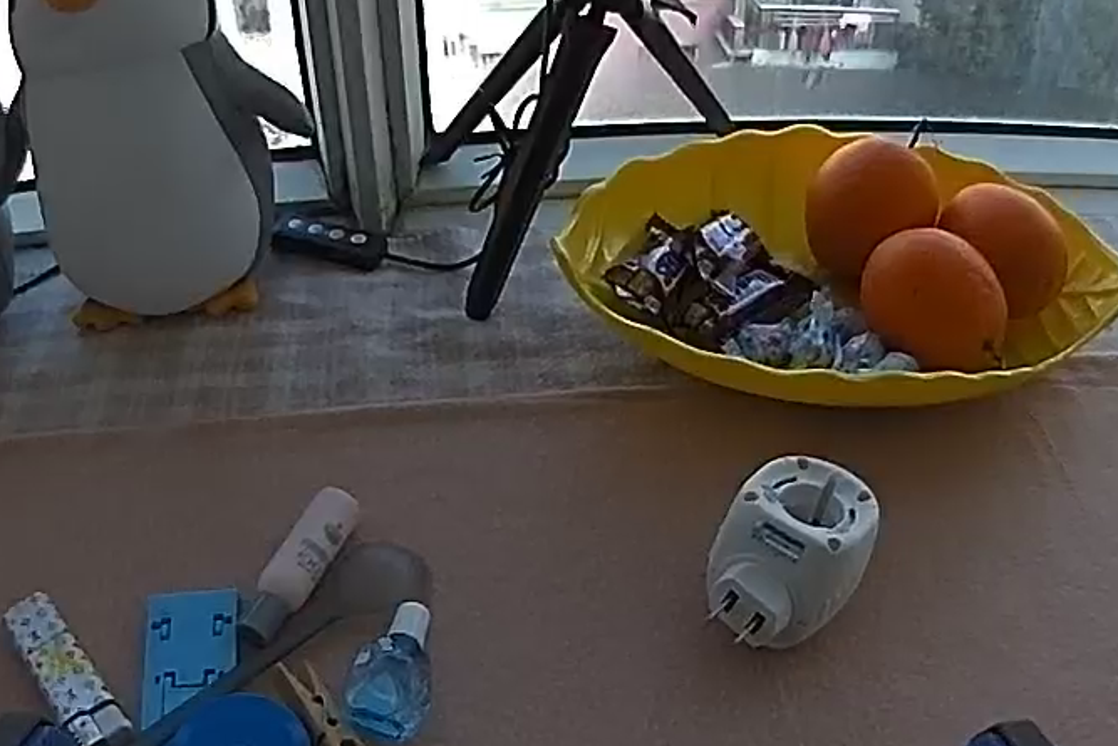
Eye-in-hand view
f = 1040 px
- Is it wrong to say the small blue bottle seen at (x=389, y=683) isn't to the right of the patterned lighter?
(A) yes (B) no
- (A) yes
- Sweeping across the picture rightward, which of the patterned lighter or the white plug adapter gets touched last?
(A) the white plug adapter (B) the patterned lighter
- (A) the white plug adapter
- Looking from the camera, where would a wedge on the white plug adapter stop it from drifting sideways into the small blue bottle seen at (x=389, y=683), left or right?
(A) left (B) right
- (A) left
